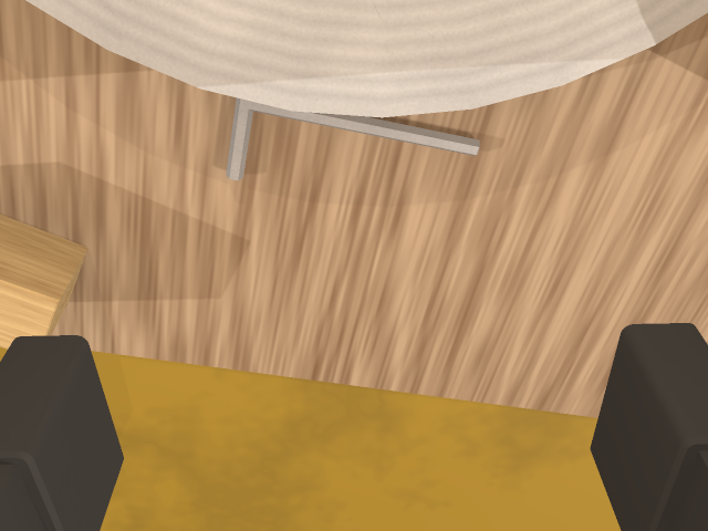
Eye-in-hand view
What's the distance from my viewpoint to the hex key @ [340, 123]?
Its depth is about 18.0 cm.
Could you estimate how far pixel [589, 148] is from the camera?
I'd say 19.1 cm.
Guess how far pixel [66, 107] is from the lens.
18.0 cm.
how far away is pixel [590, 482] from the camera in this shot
Around 27.4 cm.
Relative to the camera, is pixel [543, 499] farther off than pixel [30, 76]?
yes
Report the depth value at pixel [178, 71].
Pixel [178, 71] sits about 16.1 cm away.
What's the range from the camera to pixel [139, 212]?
19.8 cm, roughly.
